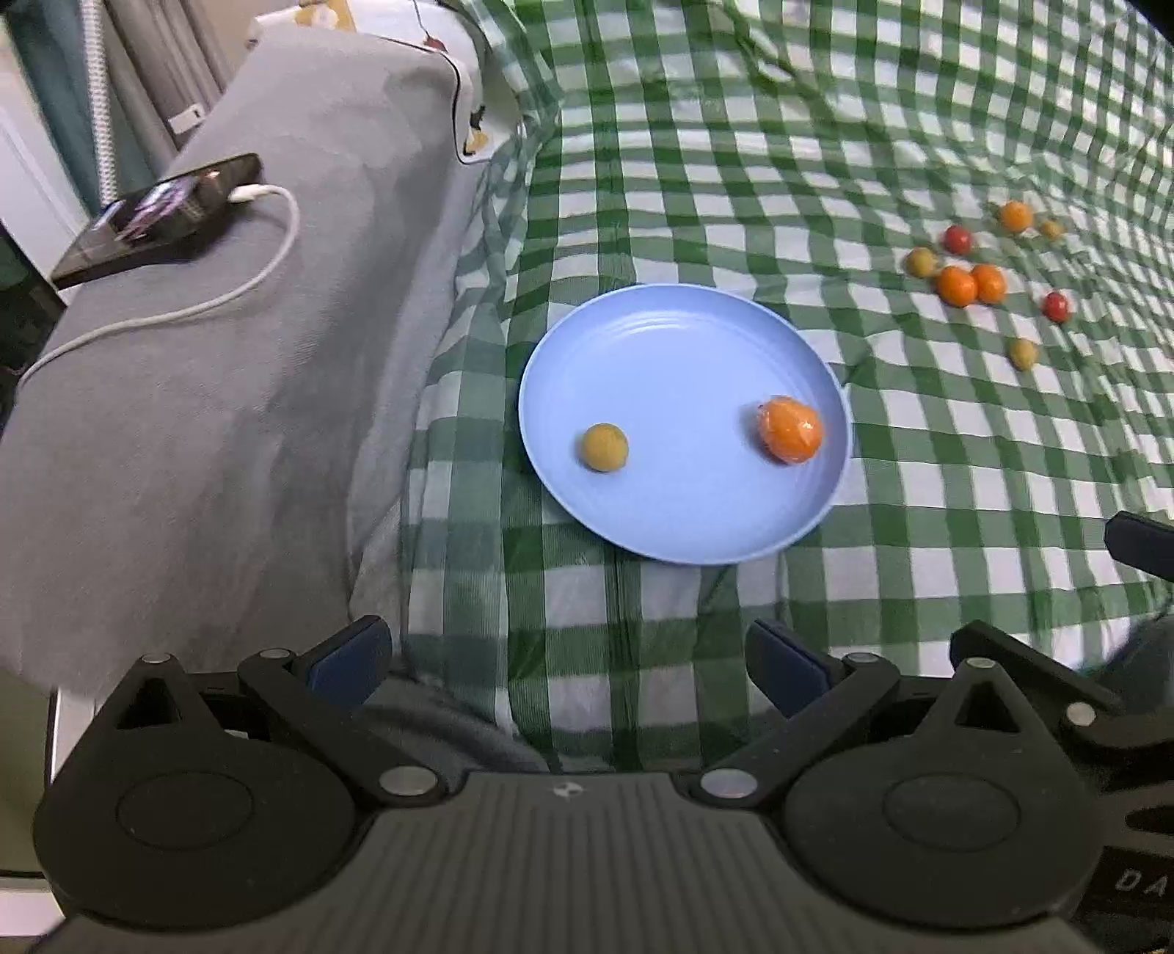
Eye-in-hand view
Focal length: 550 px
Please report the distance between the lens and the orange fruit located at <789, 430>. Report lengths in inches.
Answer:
11.6 in
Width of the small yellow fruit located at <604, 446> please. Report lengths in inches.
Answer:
1.1 in
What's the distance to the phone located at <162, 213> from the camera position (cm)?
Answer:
20.4 cm
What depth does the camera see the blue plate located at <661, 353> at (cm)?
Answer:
34.3 cm
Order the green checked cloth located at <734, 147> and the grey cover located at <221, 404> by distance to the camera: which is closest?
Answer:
the grey cover
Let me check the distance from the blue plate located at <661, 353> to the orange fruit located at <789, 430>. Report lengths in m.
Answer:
0.099 m
